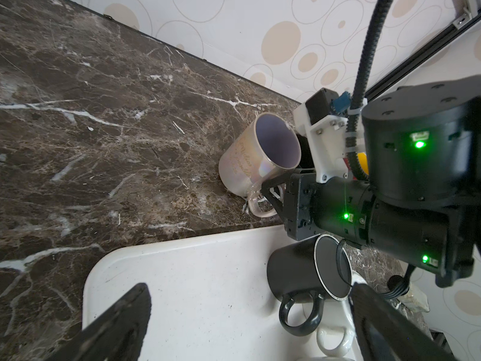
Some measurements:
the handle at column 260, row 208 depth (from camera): 0.338m
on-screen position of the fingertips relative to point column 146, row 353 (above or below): above
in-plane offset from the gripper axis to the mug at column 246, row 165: left by 0.003m / down by 0.022m
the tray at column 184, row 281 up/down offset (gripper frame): down by 0.125m
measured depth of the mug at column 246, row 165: 0.284m
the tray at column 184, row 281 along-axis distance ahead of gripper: 0.108m
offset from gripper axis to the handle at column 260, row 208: right by 0.018m / down by 0.101m
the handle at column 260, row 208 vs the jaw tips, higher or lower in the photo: higher
